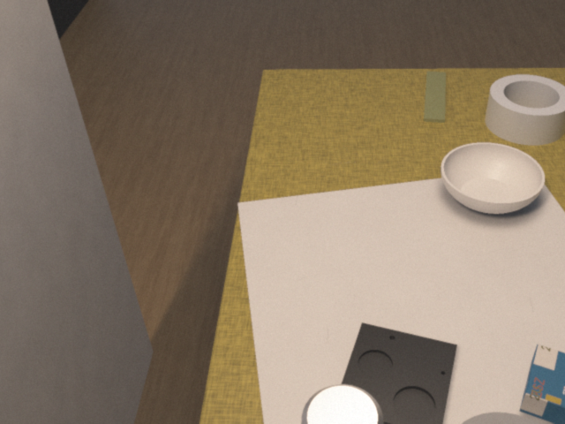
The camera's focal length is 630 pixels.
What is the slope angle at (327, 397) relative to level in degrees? 0 deg
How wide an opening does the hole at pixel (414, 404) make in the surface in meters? 0.037 m
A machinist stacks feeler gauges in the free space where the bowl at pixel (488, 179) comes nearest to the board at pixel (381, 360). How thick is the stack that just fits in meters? 0.188 m
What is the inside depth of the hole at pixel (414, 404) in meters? 0.005 m
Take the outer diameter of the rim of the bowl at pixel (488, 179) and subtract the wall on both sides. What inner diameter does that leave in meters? 0.116 m
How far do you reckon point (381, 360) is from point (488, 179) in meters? 0.321 m
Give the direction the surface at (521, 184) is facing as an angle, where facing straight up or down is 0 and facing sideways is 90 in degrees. 41 deg
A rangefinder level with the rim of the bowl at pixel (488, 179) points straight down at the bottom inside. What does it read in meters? 0.035 m
